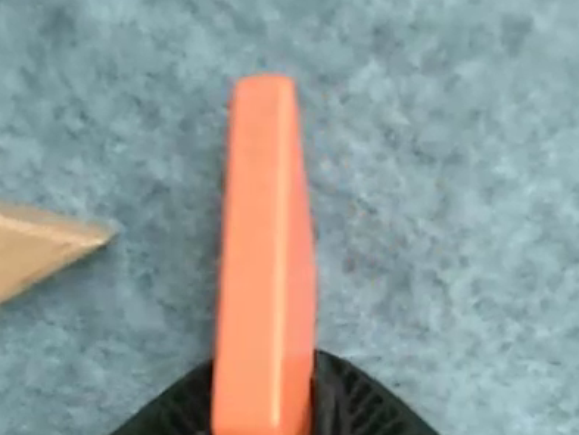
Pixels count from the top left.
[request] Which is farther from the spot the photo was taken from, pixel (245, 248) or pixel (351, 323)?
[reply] Pixel (351, 323)
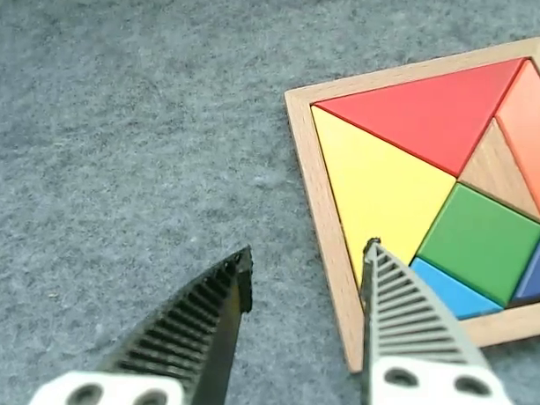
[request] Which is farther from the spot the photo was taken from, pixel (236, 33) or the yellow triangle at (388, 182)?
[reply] Pixel (236, 33)
